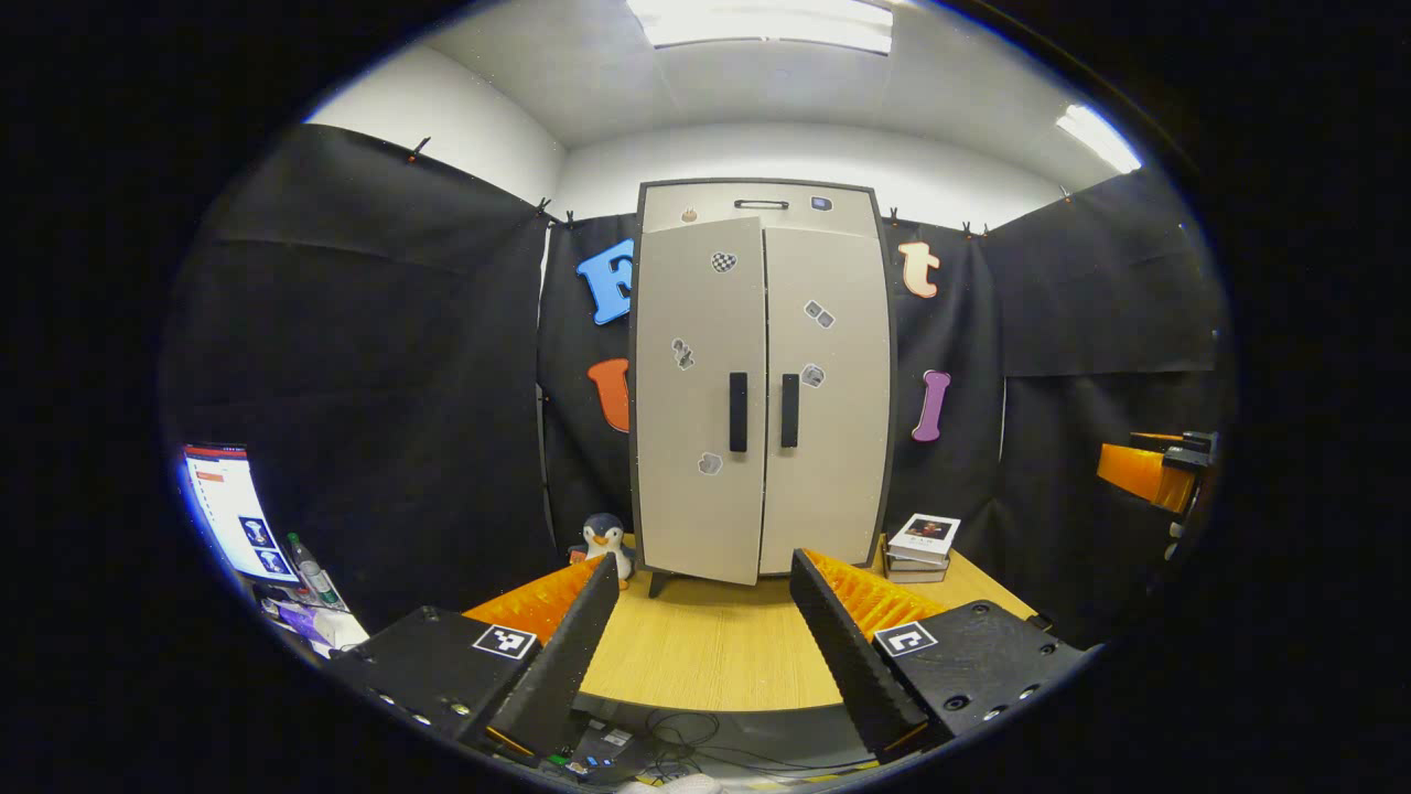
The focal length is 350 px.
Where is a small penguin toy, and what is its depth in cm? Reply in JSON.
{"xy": [603, 540], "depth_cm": 61.6}
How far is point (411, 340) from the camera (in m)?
0.566
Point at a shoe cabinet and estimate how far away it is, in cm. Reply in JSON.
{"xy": [761, 386], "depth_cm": 43.8}
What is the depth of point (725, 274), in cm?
43.8
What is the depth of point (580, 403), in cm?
100.0
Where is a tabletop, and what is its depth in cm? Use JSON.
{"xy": [706, 651], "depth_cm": 45.1}
